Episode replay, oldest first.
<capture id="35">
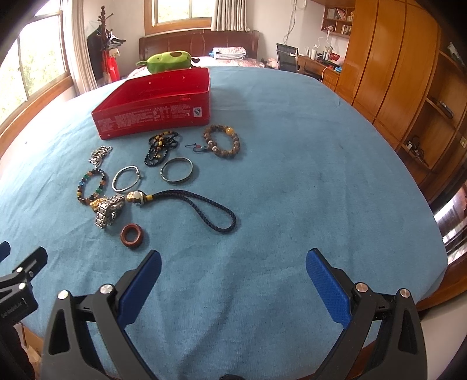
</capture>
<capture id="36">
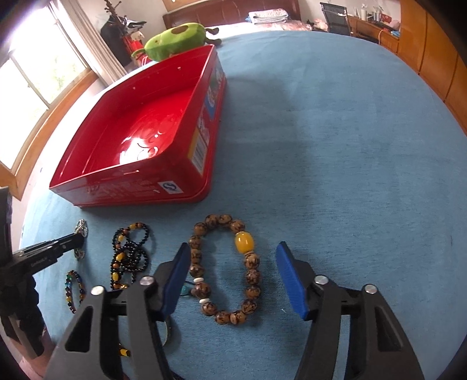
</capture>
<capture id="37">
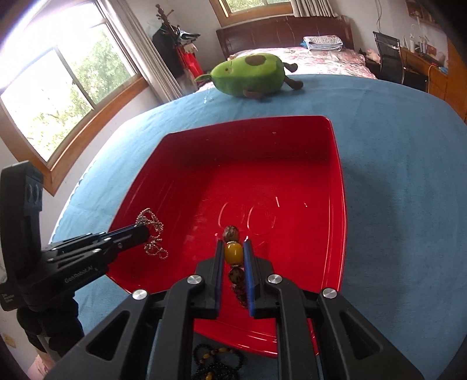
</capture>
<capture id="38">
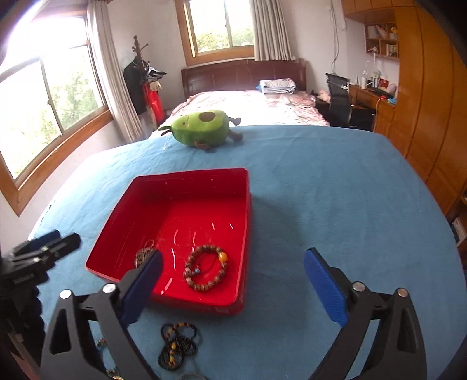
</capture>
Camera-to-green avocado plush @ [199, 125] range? 484 millimeters
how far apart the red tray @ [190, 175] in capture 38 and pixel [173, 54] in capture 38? 2790 millimeters
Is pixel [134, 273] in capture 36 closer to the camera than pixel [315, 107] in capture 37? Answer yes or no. Yes
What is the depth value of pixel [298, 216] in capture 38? 307 millimeters
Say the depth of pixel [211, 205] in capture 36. 157 millimeters
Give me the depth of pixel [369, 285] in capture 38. 191 millimeters
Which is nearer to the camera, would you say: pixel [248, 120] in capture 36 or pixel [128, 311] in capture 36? Pixel [128, 311] in capture 36
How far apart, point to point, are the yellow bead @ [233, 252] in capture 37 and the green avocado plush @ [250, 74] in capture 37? 382 millimeters
